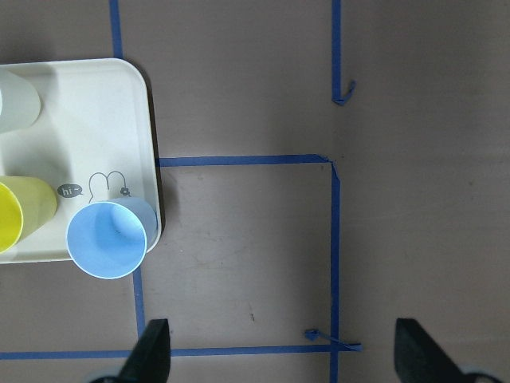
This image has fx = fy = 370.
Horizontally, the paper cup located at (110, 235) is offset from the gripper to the left.
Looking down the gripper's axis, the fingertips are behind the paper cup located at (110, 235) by 25.8 cm.
